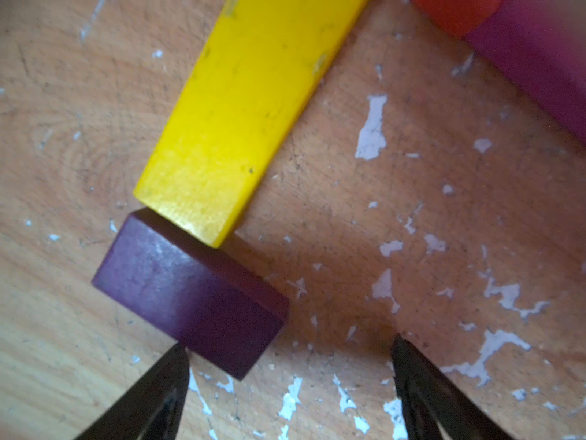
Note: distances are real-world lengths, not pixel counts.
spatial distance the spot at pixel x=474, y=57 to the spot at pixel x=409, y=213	5 centimetres
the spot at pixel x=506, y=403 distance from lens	11 centimetres
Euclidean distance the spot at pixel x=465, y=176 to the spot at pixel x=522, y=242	3 centimetres
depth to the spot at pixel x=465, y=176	9 centimetres
